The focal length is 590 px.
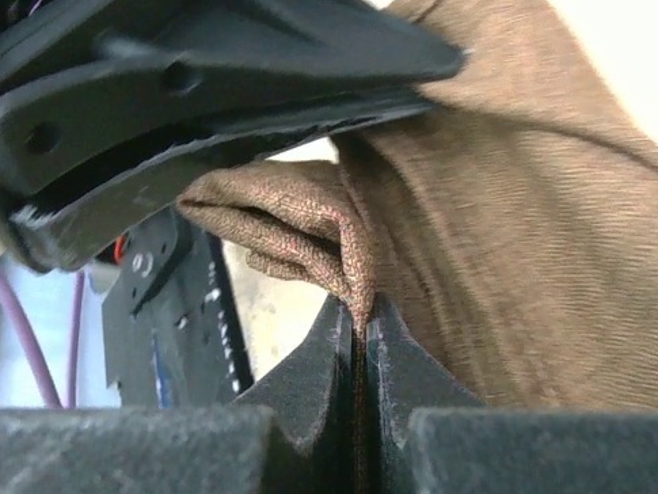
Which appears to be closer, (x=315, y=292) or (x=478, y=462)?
(x=478, y=462)

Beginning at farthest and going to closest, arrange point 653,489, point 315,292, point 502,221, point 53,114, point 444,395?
point 315,292 > point 502,221 > point 53,114 > point 444,395 > point 653,489

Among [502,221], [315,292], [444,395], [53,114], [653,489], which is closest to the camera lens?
[653,489]

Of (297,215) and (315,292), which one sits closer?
(297,215)

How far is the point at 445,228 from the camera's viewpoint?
152mm

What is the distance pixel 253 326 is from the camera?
265 millimetres

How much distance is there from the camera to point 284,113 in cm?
15.8

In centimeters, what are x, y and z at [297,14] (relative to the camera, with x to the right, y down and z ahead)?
(-0.8, -6.4, 16.4)

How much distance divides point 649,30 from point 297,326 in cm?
15.9

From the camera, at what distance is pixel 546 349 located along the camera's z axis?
0.131 meters

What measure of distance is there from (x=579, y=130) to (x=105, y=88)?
0.105 metres

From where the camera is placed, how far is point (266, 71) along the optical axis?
0.144 meters

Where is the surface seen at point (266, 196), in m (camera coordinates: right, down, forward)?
(-0.015, -0.012, 0.141)

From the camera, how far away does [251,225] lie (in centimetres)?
14.5

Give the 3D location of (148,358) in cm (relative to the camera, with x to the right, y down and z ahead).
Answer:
(-9.9, 6.2, 33.2)

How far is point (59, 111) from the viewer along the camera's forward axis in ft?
0.403

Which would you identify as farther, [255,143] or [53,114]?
[255,143]

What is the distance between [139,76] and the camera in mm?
130

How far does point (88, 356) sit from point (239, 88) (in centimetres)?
32.4

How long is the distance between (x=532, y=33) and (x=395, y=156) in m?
0.049

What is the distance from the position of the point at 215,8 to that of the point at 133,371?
24.0 centimetres

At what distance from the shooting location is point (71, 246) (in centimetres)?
14.8

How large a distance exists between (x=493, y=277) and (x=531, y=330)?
1.6 cm
